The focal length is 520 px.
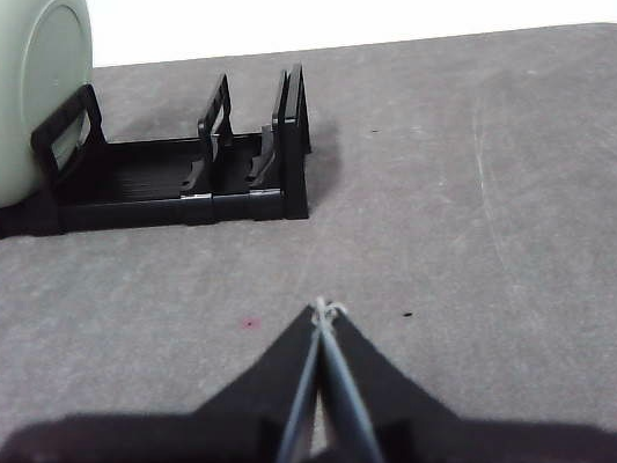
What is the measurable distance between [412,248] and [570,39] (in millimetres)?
478

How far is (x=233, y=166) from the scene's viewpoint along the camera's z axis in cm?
43.7

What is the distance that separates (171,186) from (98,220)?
0.201ft

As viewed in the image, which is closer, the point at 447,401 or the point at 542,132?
the point at 447,401

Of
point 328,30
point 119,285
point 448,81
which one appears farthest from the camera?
point 328,30

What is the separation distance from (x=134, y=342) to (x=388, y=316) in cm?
14.2

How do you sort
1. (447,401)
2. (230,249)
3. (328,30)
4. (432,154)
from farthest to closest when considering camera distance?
(328,30) → (432,154) → (230,249) → (447,401)

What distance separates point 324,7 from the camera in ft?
2.29

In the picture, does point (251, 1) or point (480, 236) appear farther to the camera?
point (251, 1)

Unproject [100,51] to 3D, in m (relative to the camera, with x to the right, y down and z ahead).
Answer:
(-0.291, -0.252, 0.736)

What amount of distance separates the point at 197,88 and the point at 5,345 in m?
0.41

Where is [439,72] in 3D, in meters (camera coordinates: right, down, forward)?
(0.153, -0.187, 0.602)

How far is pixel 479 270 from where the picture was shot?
1.037 ft

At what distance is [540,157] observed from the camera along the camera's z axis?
417mm

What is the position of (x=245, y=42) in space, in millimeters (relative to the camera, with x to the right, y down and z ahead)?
(-87, -265, 727)

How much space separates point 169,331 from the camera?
11.82 inches

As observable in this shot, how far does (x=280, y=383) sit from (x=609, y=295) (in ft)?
0.86

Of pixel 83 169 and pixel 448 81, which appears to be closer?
pixel 83 169

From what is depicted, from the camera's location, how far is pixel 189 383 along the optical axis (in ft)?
0.88

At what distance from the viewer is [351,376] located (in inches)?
3.63

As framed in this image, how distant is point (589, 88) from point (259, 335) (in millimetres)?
439

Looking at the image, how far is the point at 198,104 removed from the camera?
59.0cm

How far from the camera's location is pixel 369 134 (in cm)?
48.7
